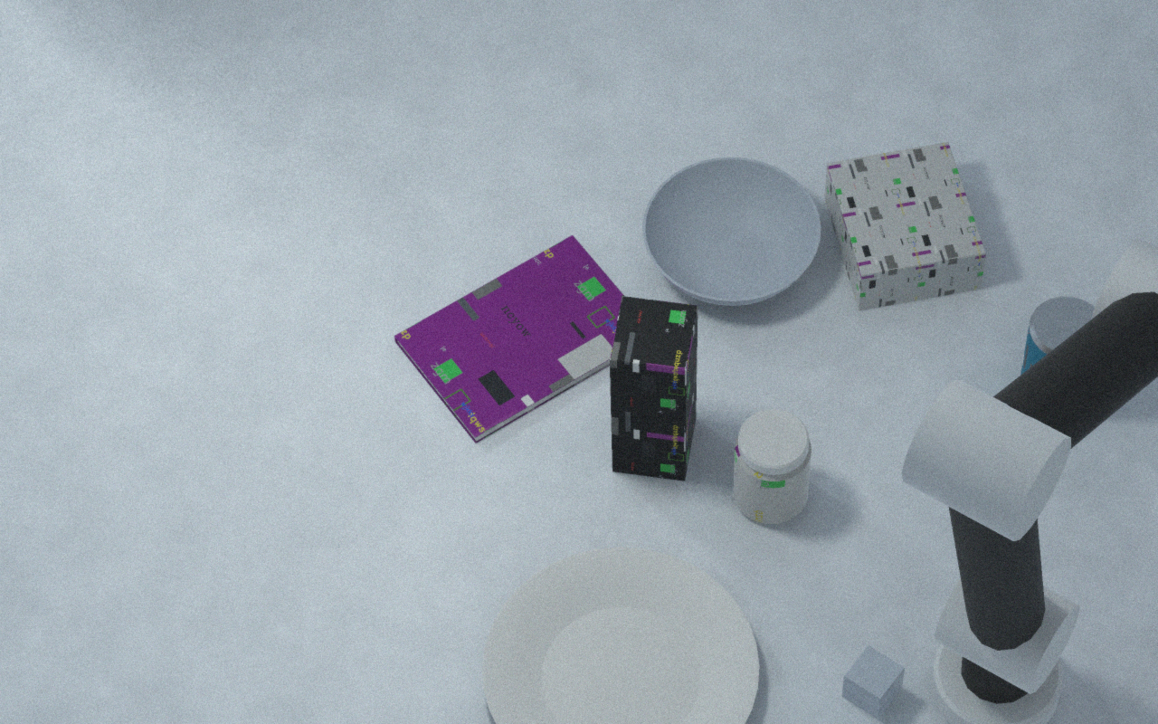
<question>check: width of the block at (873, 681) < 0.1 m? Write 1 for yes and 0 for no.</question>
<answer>1</answer>
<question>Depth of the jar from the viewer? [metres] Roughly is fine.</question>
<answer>2.9 m</answer>
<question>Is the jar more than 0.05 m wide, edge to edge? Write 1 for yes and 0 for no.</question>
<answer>1</answer>
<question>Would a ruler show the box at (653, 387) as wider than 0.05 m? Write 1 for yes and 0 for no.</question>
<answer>1</answer>
